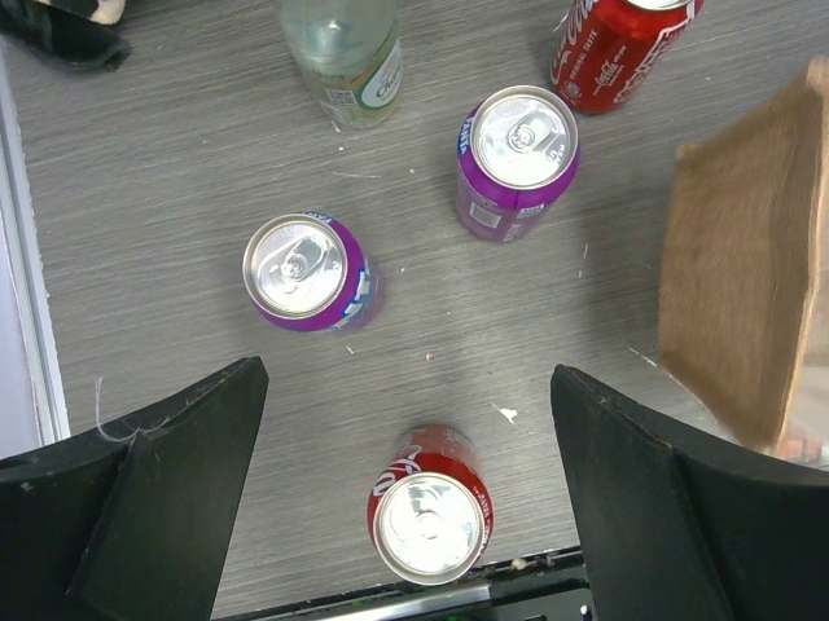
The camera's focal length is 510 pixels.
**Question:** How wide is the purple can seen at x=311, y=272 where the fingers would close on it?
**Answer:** 6.5 centimeters

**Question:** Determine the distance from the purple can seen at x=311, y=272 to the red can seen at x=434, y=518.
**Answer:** 13.6 centimeters

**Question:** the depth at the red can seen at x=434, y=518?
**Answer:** 24.5 centimeters

